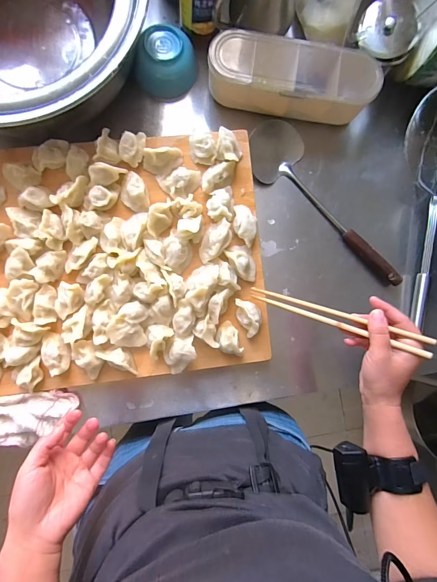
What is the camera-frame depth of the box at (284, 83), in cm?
53.4
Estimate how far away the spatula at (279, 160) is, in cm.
56.1
